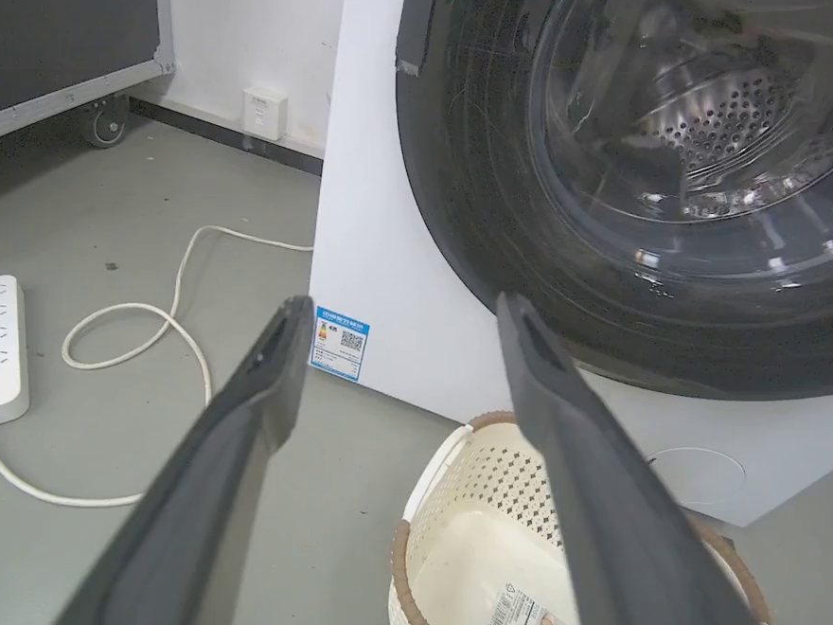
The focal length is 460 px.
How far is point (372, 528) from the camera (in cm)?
51.7
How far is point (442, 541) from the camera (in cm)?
51.2
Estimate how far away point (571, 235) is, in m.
0.410
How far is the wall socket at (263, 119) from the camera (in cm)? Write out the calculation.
Real span ≈ 11.3 cm
Edge pixels: (263, 138), (265, 88)
Span in pixels = sqrt((265 - 263)^2 + (138 - 88)^2) = 50 px
Depth = focal length * real span / span in pixels = 460 * 11.3 / 50 = 104.0 cm
